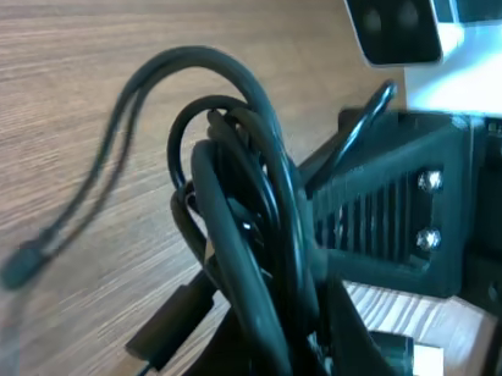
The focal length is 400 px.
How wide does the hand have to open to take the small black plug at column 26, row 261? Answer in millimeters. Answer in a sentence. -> The width of the small black plug at column 26, row 261 is 18mm.
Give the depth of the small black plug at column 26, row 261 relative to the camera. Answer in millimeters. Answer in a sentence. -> In this image, the depth of the small black plug at column 26, row 261 is roughly 231mm.
